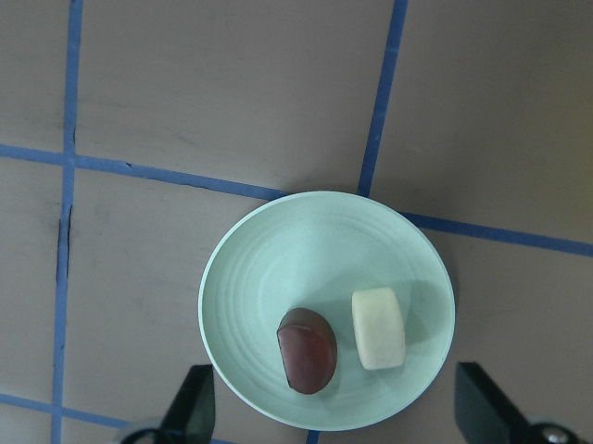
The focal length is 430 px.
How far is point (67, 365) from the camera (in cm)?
39.4
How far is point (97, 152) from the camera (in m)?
0.349
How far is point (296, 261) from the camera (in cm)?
35.2
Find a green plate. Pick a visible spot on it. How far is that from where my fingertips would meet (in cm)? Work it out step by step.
Where the fingertips would meet: at (332, 377), depth ≈ 16.0 cm
Green plate: at (309, 249), depth ≈ 34.9 cm
Ahead = object depth - fingertip depth = 34.9 - 16.0 = 18.9 cm
Right of the fingertips ≈ -0.4 cm
Down from the fingertips ≈ -3.6 cm
Total distance = sqrt(ahead^2 + right^2 + down^2) = sqrt(18.9^2 + (-0.4)^2 + (-3.6)^2) = 19.2 cm
